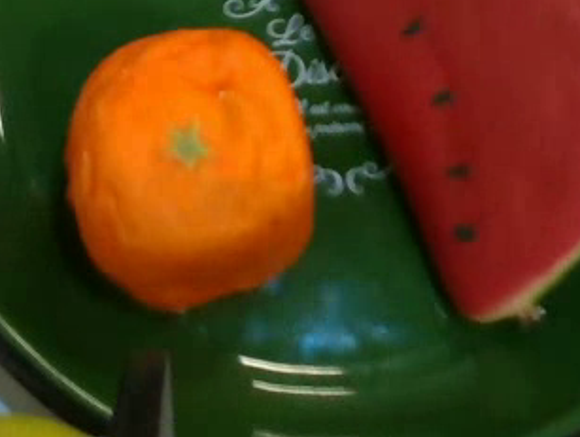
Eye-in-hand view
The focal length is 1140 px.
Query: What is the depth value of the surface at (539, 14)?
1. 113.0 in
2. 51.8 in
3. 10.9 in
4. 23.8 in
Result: 3
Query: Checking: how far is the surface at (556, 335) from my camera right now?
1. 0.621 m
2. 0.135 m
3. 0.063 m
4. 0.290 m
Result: 4
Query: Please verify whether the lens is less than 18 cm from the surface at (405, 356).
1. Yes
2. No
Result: 2
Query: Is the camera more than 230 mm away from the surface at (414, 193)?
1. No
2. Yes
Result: 2
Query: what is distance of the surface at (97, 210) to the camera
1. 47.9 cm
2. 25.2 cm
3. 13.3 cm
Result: 2
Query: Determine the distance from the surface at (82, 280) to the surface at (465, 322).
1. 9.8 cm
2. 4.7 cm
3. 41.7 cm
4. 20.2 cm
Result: 1
